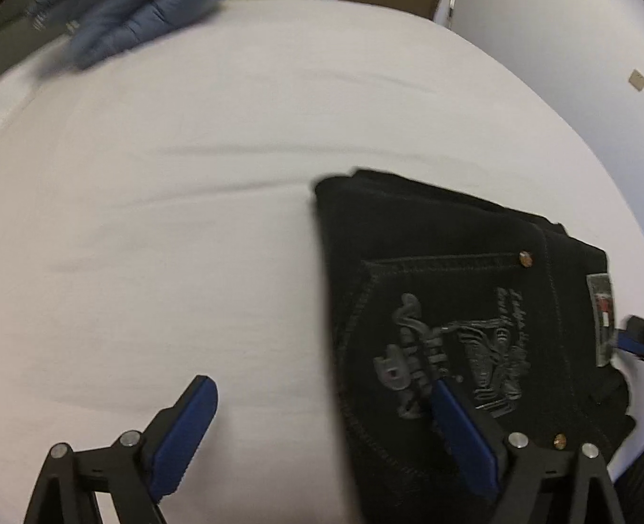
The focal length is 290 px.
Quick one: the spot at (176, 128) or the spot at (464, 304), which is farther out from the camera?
spot at (176, 128)

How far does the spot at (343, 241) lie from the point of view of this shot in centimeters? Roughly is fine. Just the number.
16

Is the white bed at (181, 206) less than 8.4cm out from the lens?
nope

